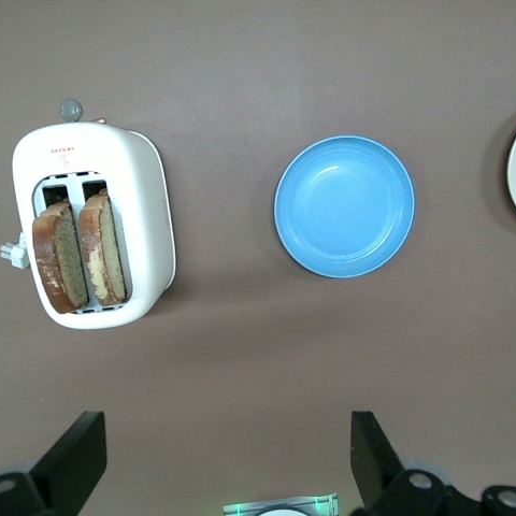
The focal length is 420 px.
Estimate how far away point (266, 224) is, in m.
0.61
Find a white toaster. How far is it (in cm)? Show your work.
Location: (70, 161)
Opposite edges: (80, 123), (107, 327)
Size in pixels = sqrt((107 - 80)^2 + (327 - 123)^2) = 206 px
Physical size ≈ 21.8 cm
Depth = focal length * physical size / size in pixels = 420 * 21.8 / 206 = 44.4 cm
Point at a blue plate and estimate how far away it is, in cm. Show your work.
Location: (344, 203)
Opposite edges: (344, 135), (344, 276)
Size in pixels = 276 - 135 = 141 px
Physical size ≈ 19.8 cm
Depth = focal length * physical size / size in pixels = 420 * 19.8 / 141 = 59.0 cm
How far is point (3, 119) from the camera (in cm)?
56.2
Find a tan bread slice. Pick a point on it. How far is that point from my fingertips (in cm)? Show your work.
Where the fingertips would meet: pixel (230, 419), depth ≈ 16.4 cm
Tan bread slice: pixel (55, 242), depth ≈ 38.6 cm
Forward = object depth - fingertip depth = 38.6 - 16.4 = 22.2 cm
Right of the fingertips ≈ -17.7 cm
Down from the fingertips ≈ -8.1 cm
Total distance = sqrt(forward^2 + right^2 + down^2) = sqrt(22.2^2 + (-17.7)^2 + (-8.1)^2) = 29.5 cm
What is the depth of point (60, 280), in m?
0.39
